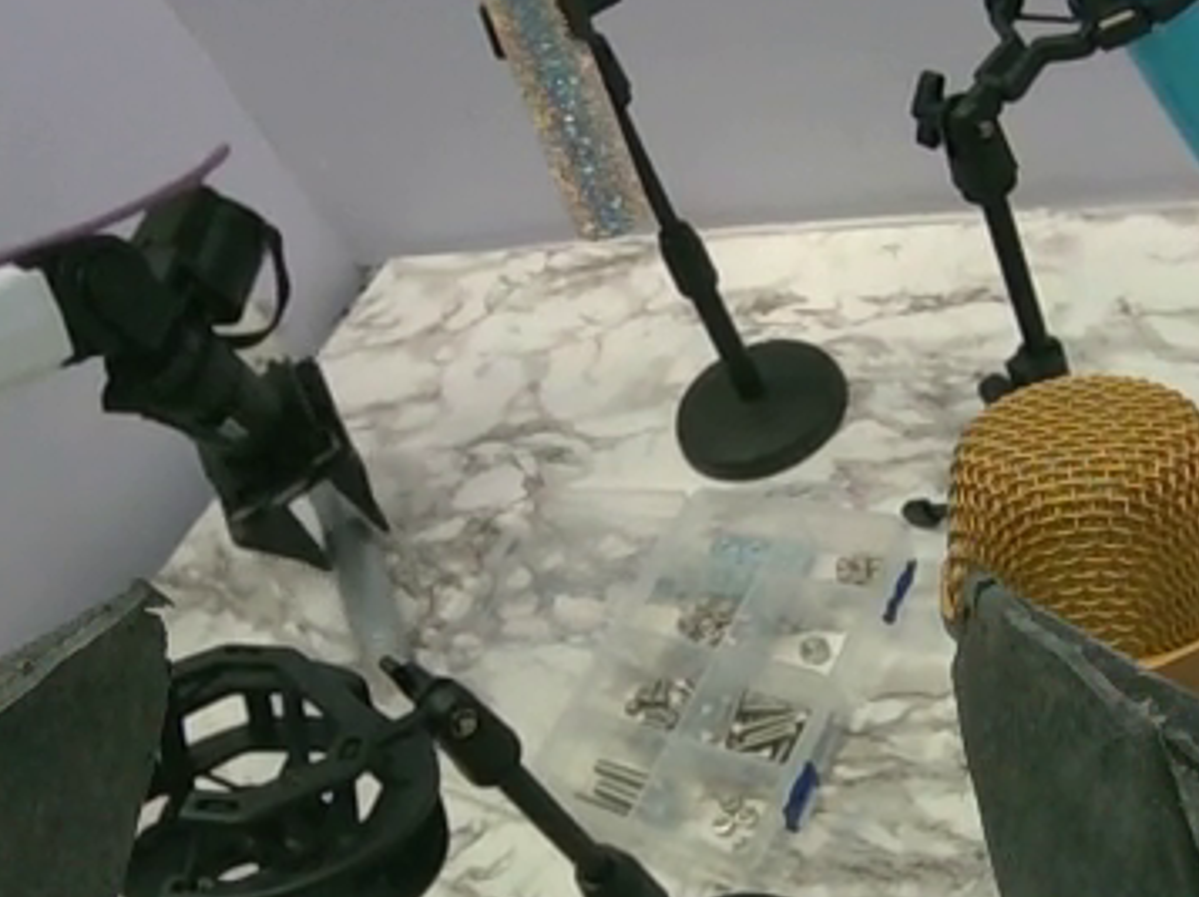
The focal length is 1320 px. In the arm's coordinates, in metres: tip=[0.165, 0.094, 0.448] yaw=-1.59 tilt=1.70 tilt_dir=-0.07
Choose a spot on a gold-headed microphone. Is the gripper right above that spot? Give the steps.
Gold-headed microphone: pixel (1096, 505)
Going straight down, the gripper lands: below the picture
Offset right in the picture ≈ 0.062 m
Offset up in the picture ≈ 0.036 m
Picture right, in the arm's axes = (cos(yaw), sin(yaw)) = (cos(-1.59), sin(-1.59)) = (-0.019, -1.000)
Picture up, in the arm's axes = (-sin(yaw), cos(yaw)) = (1.000, -0.019)
Move = offset right × picture right + offset up × picture up = 0.062 × (-0.019, -1.000) + 0.036 × (1.000, -0.019) = (0.035, -0.063) m
New position = tip + move = (0.165, 0.094) + (0.035, -0.063) = (0.200, 0.031) m
Length of the move = √(0.035² + (-0.063)²) = 0.072 m
Lined up (within 0.02 m)? 0.072 ≥ 0.02, so no
